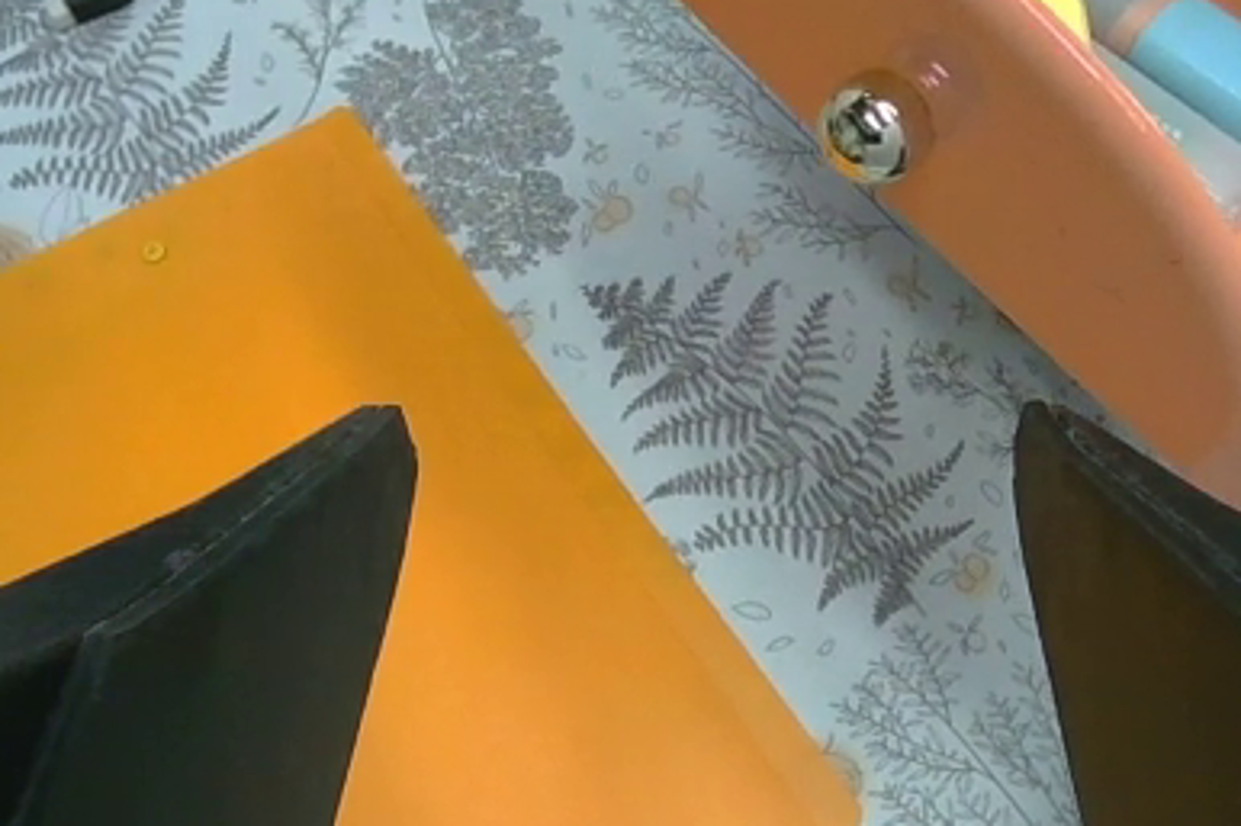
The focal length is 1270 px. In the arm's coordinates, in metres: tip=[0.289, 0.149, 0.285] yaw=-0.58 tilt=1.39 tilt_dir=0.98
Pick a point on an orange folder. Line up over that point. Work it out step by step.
Orange folder: at (586, 792)
Where the gripper would land: (654, 776)
Error right in the picture ≈ -0.020 m
Error up in the picture ≈ -0.005 m
Picture right, in the arm's axes = (cos(yaw), sin(yaw)) = (cos(-0.58), sin(-0.58)) = (0.836, -0.548)
Picture up, in the arm's axes = (-sin(yaw), cos(yaw)) = (0.548, 0.836)
Move = error right * picture right + error up * picture up = -0.020 * (0.836, -0.548) + (-0.005) * (0.548, 0.836) = (-0.019, 0.007) m
New position = tip + move = (0.289, 0.149) + (-0.019, 0.007) = (0.270, 0.156) m
Distance to move = sqrt((-0.019)^2 + 0.007^2) = 0.02025 m
Lined up before the move (within 0.02 m)? 0.02025 >= 0.02, so no
